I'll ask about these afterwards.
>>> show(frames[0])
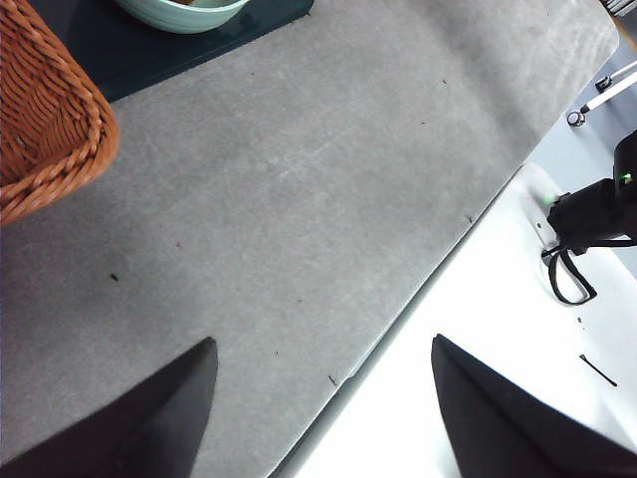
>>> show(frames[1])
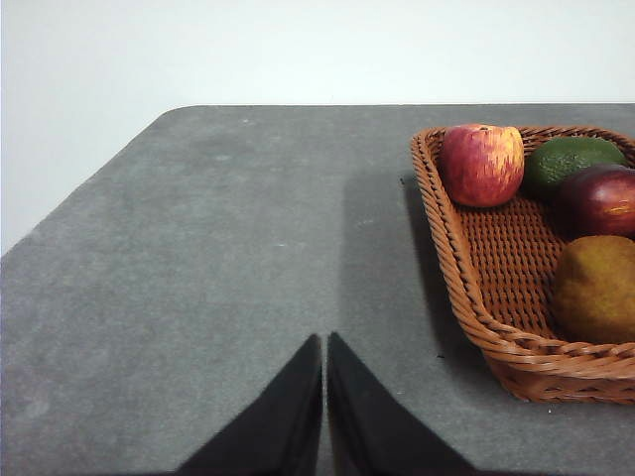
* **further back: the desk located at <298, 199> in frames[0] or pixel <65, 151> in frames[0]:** The desk located at <298, 199> in frames[0].
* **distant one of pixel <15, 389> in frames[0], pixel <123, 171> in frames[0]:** Pixel <123, 171> in frames[0].
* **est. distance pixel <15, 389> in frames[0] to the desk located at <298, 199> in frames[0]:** 21.3 cm.
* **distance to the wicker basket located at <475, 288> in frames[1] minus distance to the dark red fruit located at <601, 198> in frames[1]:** -8.8 cm.
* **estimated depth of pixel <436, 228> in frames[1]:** 28.5 cm.
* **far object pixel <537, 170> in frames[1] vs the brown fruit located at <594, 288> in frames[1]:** Pixel <537, 170> in frames[1].
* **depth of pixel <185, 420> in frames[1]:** 24.0 cm.
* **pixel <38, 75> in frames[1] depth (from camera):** 69.2 cm.
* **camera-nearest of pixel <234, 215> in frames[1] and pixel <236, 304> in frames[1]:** Pixel <236, 304> in frames[1].
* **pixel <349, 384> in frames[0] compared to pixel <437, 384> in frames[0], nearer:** Pixel <437, 384> in frames[0].
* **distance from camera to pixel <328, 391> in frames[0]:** 31.5 cm.
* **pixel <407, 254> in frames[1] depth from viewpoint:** 36.5 cm.
